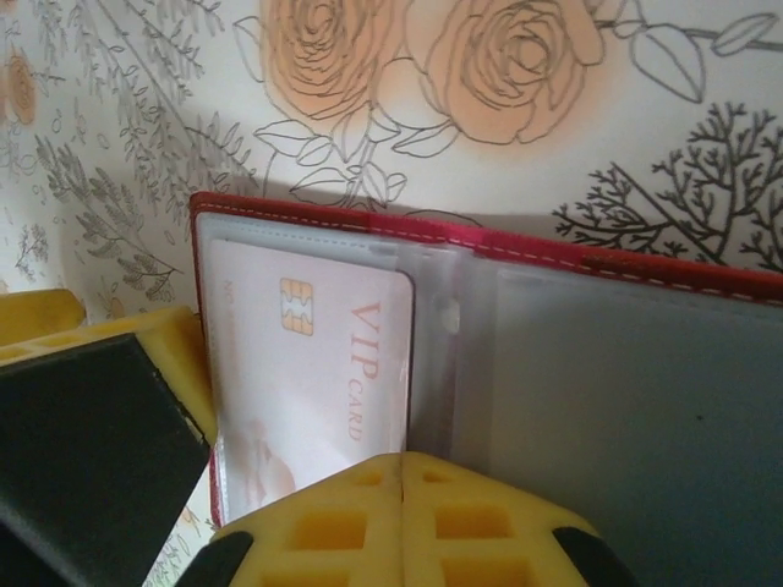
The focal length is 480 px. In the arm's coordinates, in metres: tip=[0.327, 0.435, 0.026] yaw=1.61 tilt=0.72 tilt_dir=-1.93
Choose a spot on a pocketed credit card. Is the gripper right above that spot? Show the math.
Pocketed credit card: pixel (306, 378)
Spot straight below the gripper: (420, 461)
Offset right in the image ≈ -0.028 m
Offset up in the image ≈ 0.014 m
Image right, in the arm's axes = (cos(yaw), sin(yaw)) = (cos(1.61), sin(1.61)) = (-0.039, 0.999)
Image up, in the arm's axes = (-sin(yaw), cos(yaw)) = (-0.999, -0.039)
Move = offset right × image right + offset up × image up = -0.028 × (-0.039, 0.999) + 0.014 × (-0.999, -0.039) = (-0.013, -0.029) m
Goal = tip + move = (0.327, 0.435) + (-0.013, -0.029) = (0.314, 0.406) m
Length of the move = √((-0.013)² + (-0.029)²) = 0.032 m
Lined up (within 0.02 m)? 0.032 ≥ 0.02, so no
